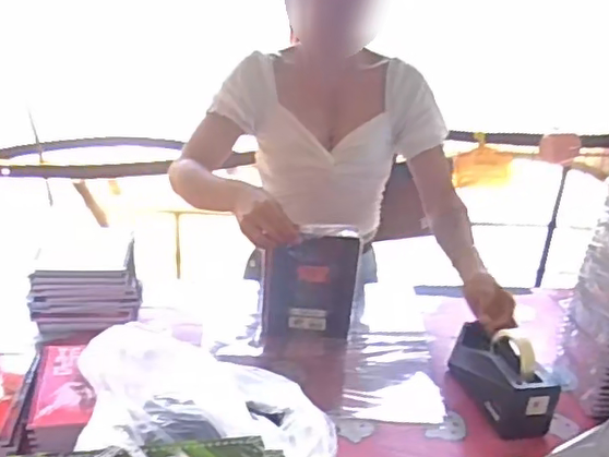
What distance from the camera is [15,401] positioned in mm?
823

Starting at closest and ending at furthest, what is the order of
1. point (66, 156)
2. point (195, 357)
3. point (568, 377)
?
point (195, 357), point (568, 377), point (66, 156)

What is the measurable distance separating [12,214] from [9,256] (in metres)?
0.126

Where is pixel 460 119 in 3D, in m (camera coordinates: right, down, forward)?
(0.575, -0.387, 2.480)

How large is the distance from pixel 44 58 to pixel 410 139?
105.0 cm

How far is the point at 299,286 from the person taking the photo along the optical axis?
3.721ft

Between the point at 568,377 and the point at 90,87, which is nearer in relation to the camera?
the point at 568,377

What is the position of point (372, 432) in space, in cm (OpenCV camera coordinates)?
(9.9, 29.4, 89.5)

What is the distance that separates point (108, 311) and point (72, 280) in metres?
0.077

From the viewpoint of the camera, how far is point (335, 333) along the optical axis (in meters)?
1.143

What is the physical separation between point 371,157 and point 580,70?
1172 mm

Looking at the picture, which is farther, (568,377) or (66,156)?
(66,156)

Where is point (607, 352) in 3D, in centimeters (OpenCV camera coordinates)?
(45.5, 18.8, 95.1)

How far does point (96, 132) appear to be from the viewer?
6.079 feet

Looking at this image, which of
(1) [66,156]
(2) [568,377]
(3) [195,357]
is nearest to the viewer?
(3) [195,357]

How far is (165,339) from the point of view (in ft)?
2.311

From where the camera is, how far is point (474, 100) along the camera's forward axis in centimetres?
245.3

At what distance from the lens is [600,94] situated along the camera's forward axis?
2.112 m

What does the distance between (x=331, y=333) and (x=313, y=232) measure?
0.192 m

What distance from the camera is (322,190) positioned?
1334 mm

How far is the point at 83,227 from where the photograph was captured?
184.3 centimetres

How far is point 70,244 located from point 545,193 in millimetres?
1421
